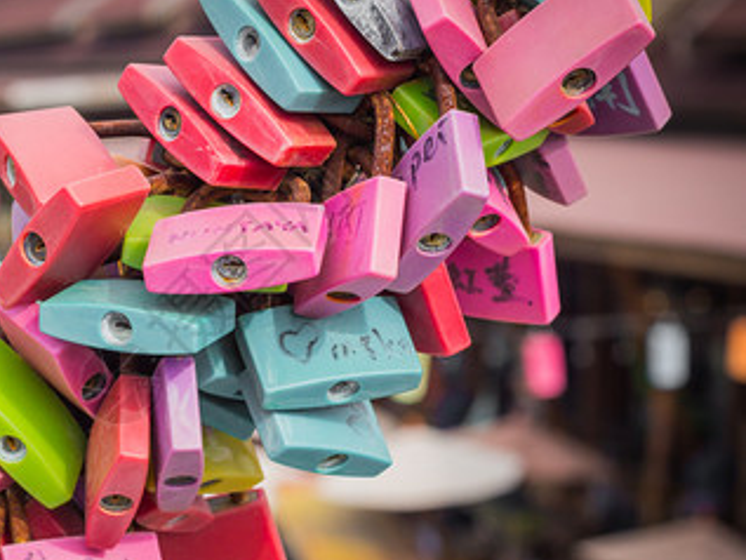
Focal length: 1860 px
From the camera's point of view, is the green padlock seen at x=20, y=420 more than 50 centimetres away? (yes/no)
no
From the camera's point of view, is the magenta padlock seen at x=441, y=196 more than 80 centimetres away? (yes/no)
no
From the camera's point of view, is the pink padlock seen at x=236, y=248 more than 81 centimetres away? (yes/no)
no
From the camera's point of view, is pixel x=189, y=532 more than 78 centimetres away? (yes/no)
no
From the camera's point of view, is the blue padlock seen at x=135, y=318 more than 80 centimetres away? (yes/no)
no
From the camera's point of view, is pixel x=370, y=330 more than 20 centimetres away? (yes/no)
yes
